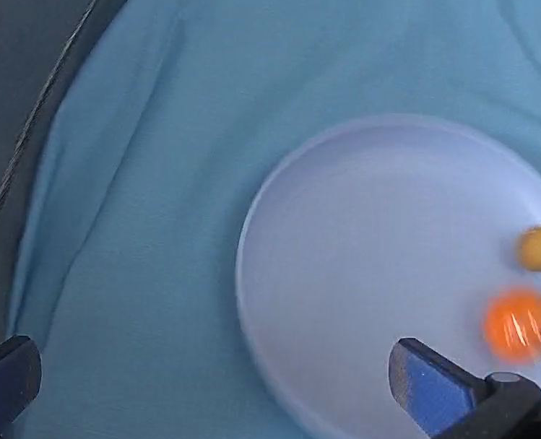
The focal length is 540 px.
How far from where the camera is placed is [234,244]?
294 millimetres

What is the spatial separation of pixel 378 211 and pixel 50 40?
22.4 centimetres

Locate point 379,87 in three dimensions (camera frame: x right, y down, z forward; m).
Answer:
(0.075, -0.089, 0.353)

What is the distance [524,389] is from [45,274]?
0.26 meters

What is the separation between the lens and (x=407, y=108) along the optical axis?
344mm

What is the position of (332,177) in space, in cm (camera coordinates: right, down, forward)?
(3.5, -2.4, 30.1)

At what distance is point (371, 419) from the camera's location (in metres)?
0.24

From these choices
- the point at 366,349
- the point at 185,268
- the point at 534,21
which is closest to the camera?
the point at 366,349

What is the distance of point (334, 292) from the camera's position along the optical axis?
0.897 feet

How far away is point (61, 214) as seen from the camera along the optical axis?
302 millimetres

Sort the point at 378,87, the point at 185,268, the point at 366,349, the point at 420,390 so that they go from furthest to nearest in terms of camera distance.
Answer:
the point at 378,87
the point at 185,268
the point at 366,349
the point at 420,390

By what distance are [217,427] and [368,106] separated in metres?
0.22

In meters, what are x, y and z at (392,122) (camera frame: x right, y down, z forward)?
(0.072, -0.057, 0.308)

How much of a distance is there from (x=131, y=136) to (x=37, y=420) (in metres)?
0.18

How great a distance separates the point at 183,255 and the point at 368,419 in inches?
5.16

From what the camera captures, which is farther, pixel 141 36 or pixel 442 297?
pixel 141 36

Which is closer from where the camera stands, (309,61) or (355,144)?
(355,144)

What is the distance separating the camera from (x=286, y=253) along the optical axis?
278 millimetres

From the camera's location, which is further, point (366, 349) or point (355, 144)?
point (355, 144)

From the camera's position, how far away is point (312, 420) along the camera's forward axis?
0.23 meters

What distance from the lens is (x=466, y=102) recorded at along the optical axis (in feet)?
1.15

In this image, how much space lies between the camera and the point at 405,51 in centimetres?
37.1

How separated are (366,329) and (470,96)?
0.19 meters
